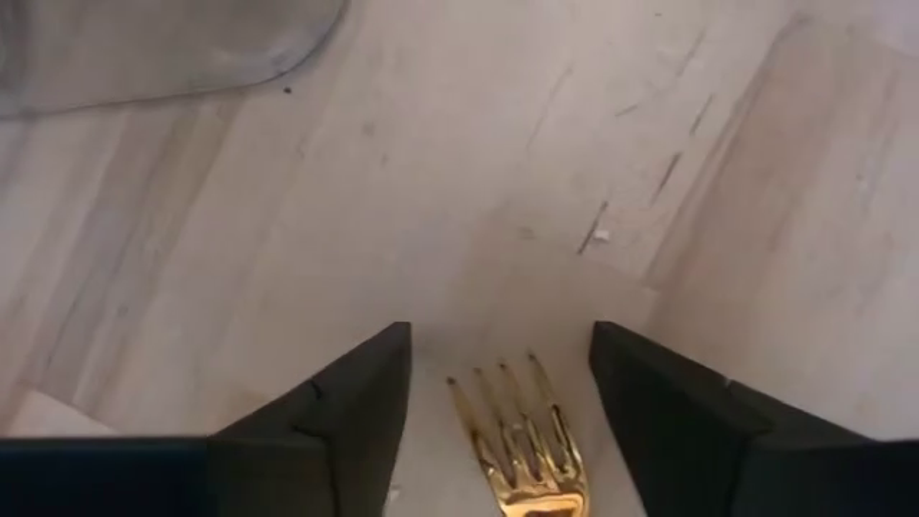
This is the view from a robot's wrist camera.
**how much to move the arm left or right and up or down so it lines up with the gold tines at pixel (527, 437)
(in cm)**
0.4 right, 1.6 down

